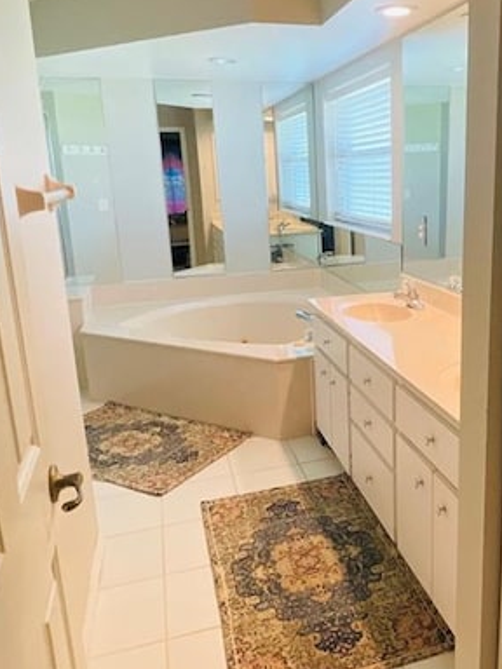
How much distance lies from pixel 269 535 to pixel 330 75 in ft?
9.55

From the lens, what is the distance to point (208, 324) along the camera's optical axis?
4.41 meters

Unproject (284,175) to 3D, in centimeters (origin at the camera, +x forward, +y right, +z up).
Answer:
(489, 32, 135)

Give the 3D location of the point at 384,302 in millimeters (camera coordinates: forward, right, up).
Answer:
(2991, 718, 175)

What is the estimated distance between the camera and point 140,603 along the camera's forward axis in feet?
7.65

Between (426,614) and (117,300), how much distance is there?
3235 mm

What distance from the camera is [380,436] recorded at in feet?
7.44

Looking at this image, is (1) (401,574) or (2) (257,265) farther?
(2) (257,265)

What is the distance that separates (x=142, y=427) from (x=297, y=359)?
3.53 ft

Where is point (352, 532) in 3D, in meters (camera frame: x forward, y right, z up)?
(2.54, 0.46, -0.85)

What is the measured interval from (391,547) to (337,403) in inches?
28.9

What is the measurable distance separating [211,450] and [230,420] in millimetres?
267

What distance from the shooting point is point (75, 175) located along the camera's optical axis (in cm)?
451

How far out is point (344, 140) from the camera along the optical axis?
3.69m

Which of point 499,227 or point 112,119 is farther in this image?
point 112,119

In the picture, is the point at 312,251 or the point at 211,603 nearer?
the point at 211,603

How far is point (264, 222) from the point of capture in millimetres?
4623

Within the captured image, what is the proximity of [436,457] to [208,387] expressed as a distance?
2.05 meters

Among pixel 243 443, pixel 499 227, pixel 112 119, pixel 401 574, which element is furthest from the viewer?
pixel 112 119

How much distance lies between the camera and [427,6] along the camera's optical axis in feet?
7.43

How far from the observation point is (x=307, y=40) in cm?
292

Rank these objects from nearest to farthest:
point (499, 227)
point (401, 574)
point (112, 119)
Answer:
point (499, 227) → point (401, 574) → point (112, 119)

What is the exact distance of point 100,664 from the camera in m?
2.07
